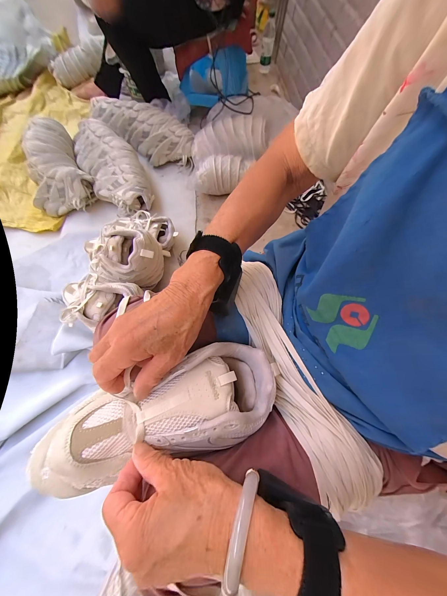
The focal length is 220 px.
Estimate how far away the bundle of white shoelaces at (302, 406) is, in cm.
29.0
